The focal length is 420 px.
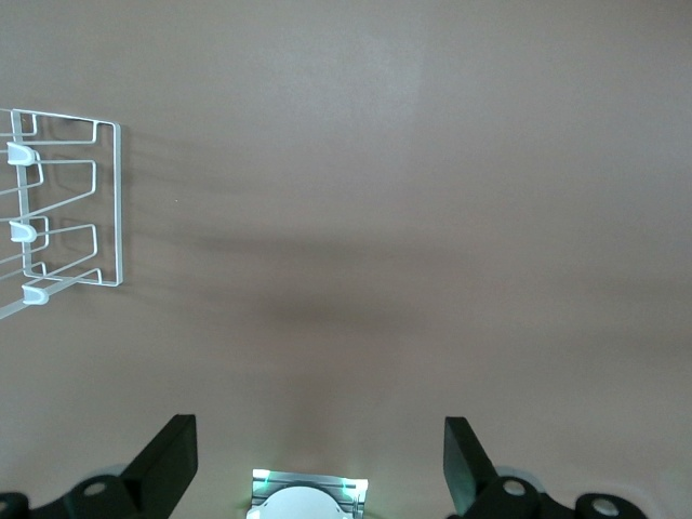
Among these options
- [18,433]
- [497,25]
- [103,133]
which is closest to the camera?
[497,25]

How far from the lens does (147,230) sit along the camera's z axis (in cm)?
59.0

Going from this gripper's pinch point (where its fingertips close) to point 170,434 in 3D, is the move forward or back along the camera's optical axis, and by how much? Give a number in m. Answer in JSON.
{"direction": "back", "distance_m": 0.032}

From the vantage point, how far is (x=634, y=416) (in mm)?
679

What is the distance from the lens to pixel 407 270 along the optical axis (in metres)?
0.607

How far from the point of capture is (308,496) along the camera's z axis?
694 mm

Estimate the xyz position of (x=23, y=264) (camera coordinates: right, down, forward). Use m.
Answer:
(-0.472, 0.000, 0.600)

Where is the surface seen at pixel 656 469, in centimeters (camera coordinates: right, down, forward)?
(52.4, 35.1, 71.0)

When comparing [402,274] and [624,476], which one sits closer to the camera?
[402,274]

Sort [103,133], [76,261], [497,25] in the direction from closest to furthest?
[497,25], [103,133], [76,261]

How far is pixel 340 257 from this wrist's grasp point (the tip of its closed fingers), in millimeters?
443

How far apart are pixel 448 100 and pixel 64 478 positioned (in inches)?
33.97

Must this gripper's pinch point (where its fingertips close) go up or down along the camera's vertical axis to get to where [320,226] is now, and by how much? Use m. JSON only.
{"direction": "up", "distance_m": 0.115}

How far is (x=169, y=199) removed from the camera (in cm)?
57.7

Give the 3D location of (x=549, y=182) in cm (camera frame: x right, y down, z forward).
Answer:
(27.5, -11.2, 57.1)

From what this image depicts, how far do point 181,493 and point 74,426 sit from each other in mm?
701

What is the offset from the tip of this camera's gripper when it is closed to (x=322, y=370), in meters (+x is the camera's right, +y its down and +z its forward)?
(-0.031, 0.103, 0.489)

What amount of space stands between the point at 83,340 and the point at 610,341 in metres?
0.810

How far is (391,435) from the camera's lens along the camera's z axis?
688 mm

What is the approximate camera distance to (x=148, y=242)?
0.594 meters

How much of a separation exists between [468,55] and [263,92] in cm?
26.5

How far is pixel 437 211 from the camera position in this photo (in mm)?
582

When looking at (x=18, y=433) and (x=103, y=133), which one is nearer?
(x=103, y=133)

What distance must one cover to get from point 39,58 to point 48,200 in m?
0.181

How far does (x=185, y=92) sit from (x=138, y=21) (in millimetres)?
96

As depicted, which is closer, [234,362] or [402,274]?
[402,274]

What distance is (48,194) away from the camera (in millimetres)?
575
